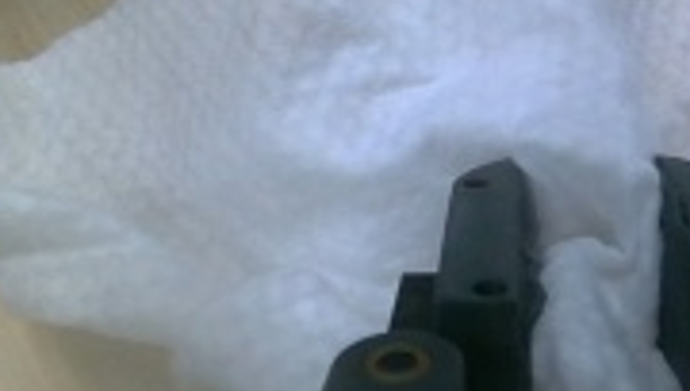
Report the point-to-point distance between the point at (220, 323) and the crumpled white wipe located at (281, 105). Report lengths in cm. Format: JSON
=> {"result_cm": 2.7}
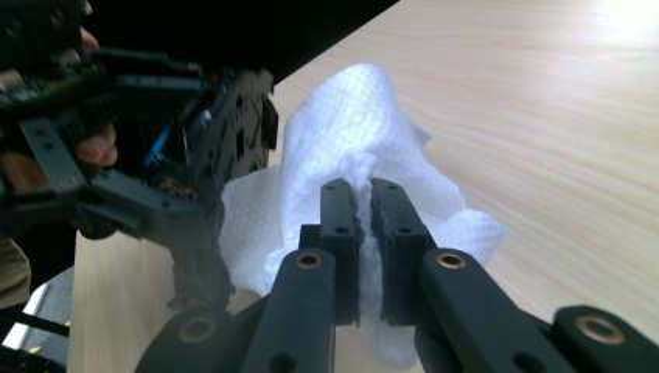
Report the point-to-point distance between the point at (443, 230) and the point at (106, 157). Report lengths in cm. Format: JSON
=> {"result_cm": 17.3}
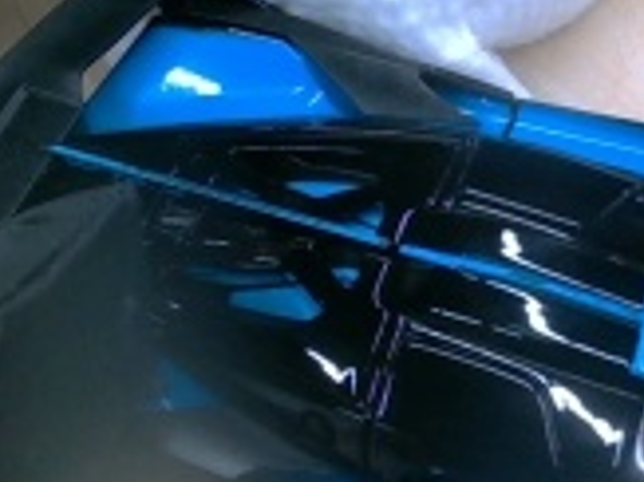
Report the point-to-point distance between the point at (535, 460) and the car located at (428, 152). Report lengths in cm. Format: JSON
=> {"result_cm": 3.7}
